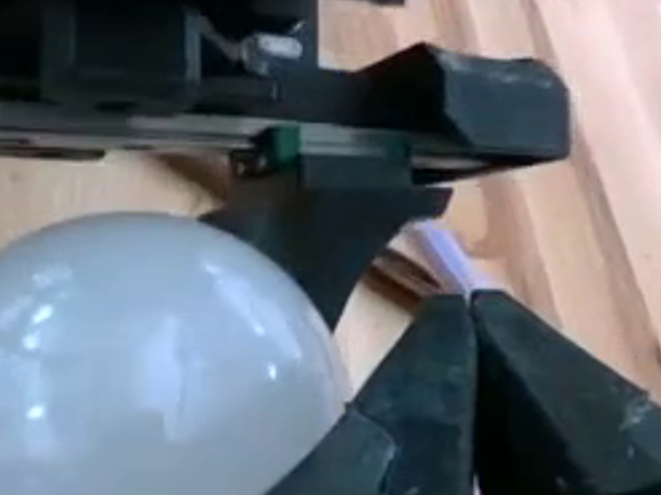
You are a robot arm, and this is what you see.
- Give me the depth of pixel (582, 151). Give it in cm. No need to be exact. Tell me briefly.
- Roughly 39 cm.
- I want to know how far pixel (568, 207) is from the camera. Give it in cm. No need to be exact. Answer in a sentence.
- I'd estimate 36 cm.
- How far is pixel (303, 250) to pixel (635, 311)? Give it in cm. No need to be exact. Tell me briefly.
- Straight line: 23 cm.
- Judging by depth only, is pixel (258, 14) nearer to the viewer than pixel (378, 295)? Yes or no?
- Yes.
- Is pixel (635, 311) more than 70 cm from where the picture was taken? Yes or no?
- No.
